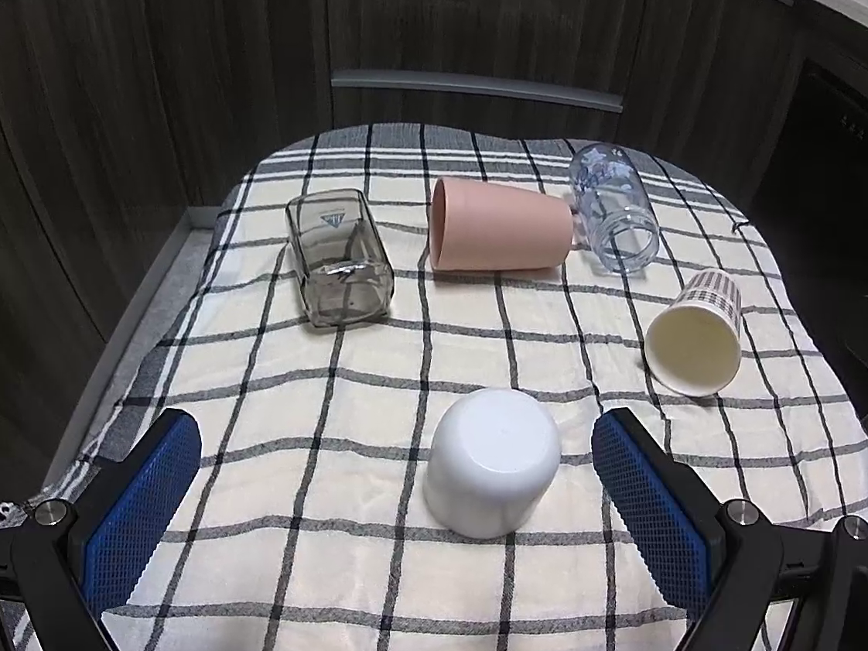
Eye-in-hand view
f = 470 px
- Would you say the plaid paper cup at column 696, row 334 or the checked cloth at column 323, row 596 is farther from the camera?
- The plaid paper cup.
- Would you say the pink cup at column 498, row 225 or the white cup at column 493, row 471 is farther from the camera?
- The pink cup.
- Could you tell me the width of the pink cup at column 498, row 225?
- 0.067 m.
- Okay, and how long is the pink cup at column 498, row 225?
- 0.117 m.
